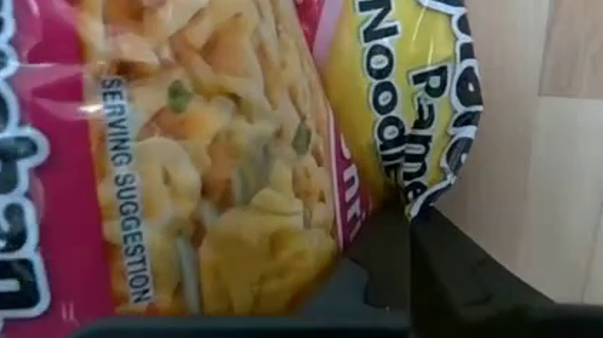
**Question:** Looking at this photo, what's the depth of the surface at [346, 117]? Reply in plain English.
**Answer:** Somewhere near 3.4 in.

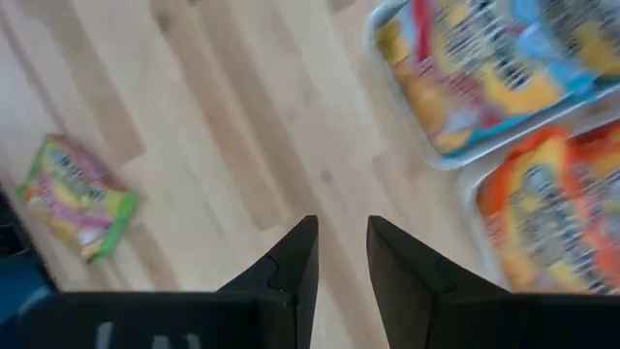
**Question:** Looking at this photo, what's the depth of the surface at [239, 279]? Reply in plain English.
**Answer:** Somewhere near 2.5 in.

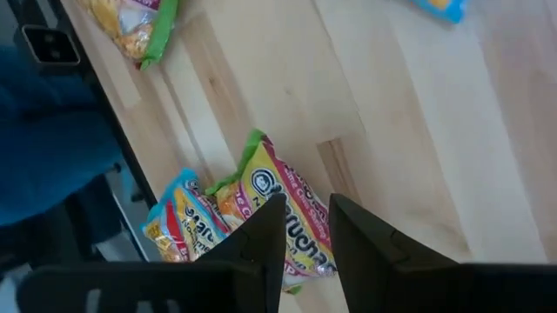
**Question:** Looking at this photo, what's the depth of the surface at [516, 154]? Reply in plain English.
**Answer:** Somewhere near 7.5 in.

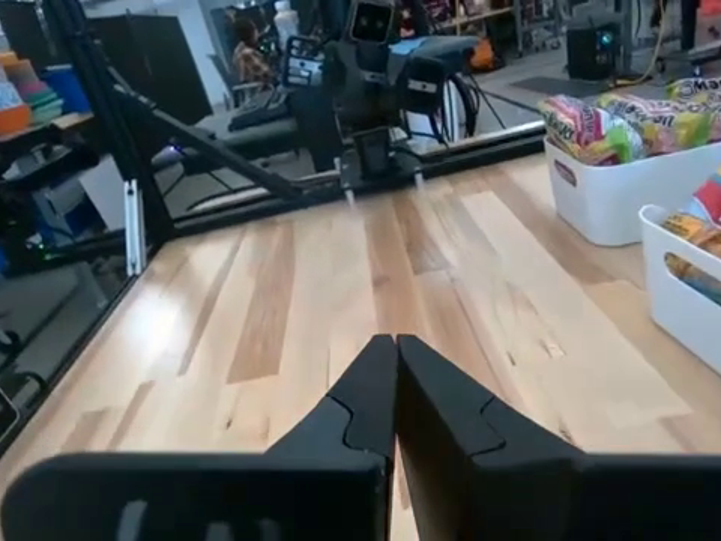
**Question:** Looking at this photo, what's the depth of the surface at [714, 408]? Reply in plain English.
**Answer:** Somewhere near 10.9 in.

